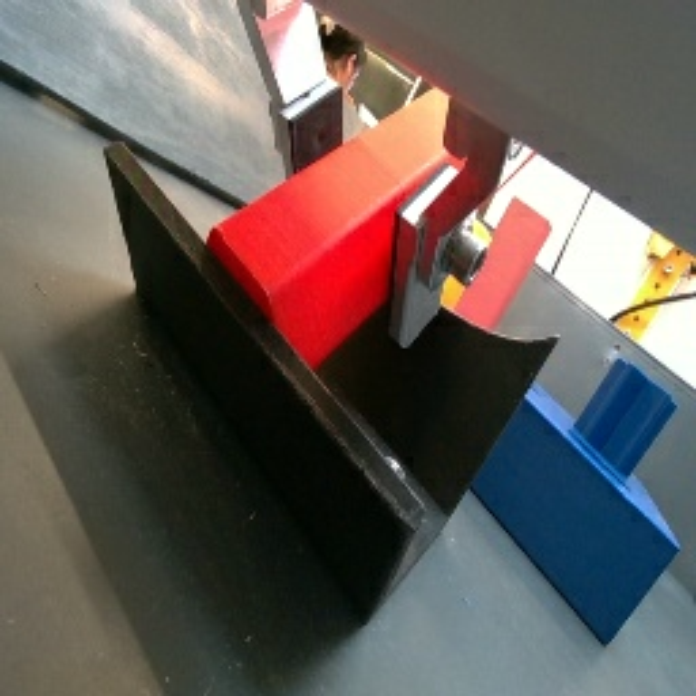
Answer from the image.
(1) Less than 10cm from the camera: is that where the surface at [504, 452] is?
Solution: no
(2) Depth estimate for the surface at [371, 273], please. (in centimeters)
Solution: About 12.3cm.
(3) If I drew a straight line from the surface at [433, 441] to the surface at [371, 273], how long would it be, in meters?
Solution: Close to 0.077m.
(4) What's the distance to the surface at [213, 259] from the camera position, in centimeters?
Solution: I'd say 10.9cm.
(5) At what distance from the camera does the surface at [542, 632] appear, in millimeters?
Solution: 172mm.
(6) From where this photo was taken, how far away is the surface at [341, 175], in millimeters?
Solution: The camera is 117mm from the surface at [341, 175].
